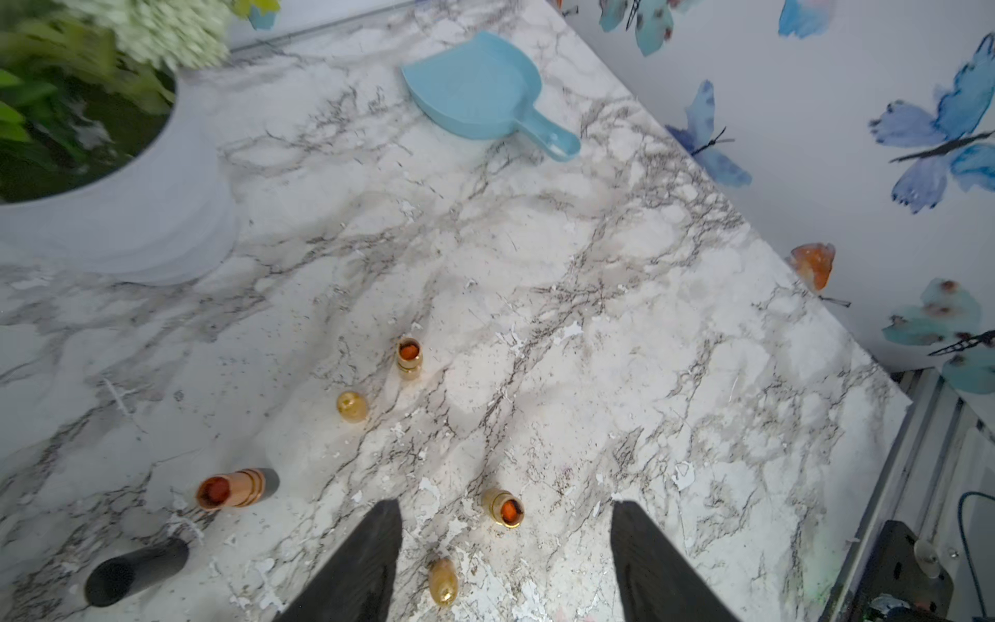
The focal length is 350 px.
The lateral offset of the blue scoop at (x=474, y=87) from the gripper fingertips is 3 cm to the left.
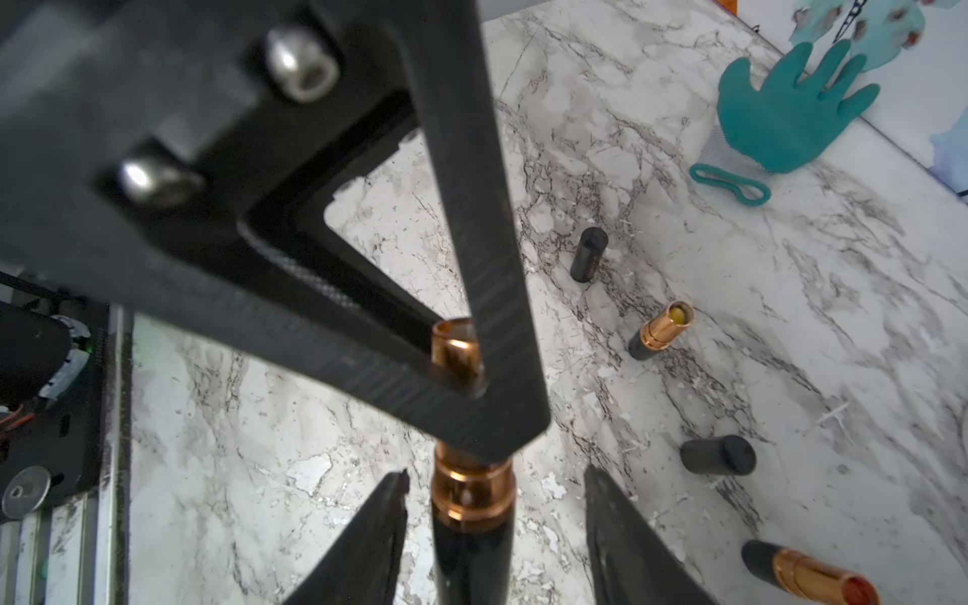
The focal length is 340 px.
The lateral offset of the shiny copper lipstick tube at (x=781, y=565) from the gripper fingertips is 15 cm to the right.
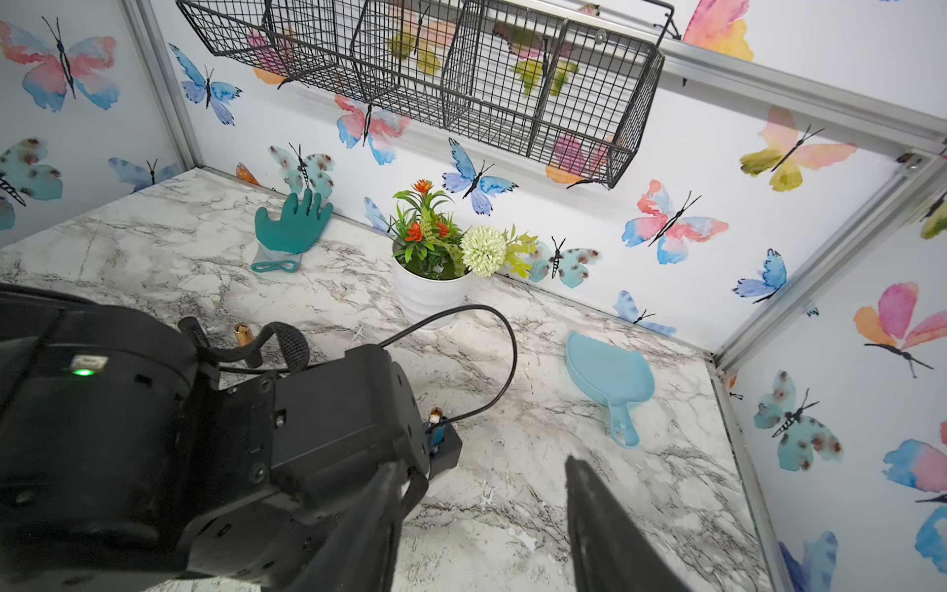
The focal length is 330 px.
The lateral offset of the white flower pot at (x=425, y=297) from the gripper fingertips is 7 cm to the left.
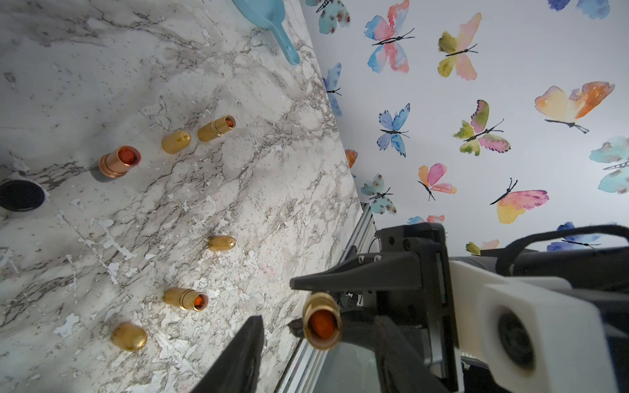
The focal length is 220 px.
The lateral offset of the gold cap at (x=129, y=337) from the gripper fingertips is 16 cm to the left.
